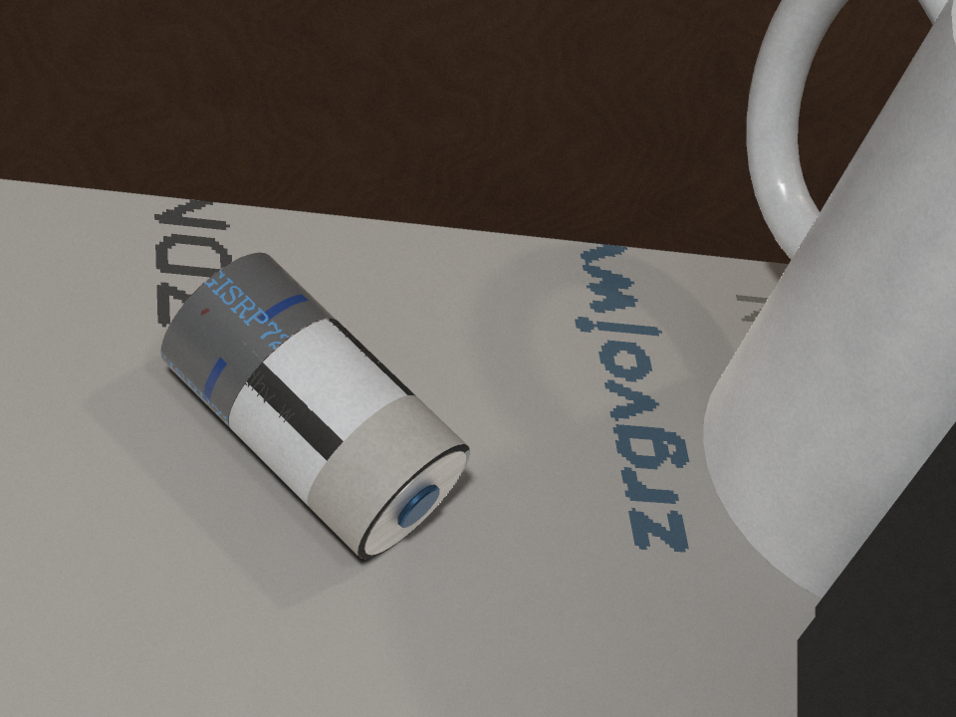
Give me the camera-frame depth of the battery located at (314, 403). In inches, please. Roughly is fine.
Approx. 14 inches
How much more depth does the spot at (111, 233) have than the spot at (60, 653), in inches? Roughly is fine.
Approx. 2 inches
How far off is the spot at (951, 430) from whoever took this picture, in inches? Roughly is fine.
Approx. 14 inches
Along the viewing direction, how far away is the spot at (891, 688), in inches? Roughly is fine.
Approx. 13 inches
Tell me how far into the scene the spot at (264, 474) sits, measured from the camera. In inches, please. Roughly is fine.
Approx. 15 inches
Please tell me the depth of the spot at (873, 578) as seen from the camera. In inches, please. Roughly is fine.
Approx. 14 inches
